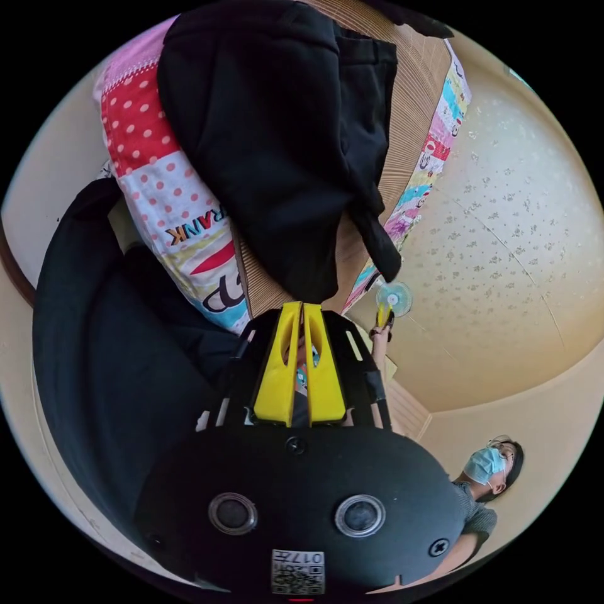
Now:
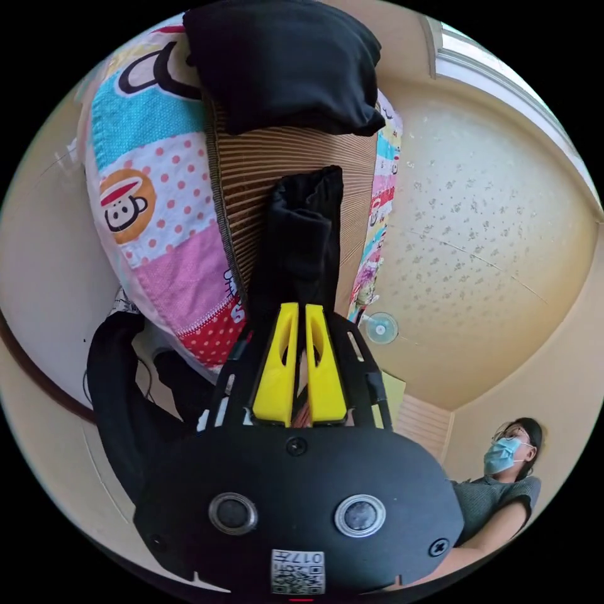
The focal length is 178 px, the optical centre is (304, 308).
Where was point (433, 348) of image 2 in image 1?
[439, 341]
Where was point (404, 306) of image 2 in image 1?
[424, 283]
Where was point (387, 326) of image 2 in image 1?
[401, 298]
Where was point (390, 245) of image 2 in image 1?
[429, 210]
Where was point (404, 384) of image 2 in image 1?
[395, 368]
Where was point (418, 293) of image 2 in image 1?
[443, 273]
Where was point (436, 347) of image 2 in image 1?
[442, 341]
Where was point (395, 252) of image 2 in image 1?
[432, 220]
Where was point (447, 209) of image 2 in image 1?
[499, 195]
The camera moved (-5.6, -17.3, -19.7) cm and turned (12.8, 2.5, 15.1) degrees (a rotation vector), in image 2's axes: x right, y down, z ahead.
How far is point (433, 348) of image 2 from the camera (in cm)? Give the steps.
In image 1: (439, 341)
Lens distortion: too large to triangulate
Estimated depth: about 198.0 cm
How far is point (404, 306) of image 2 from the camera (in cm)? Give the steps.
In image 1: (424, 283)
Lens distortion: too large to triangulate
Estimated depth: about 189.5 cm
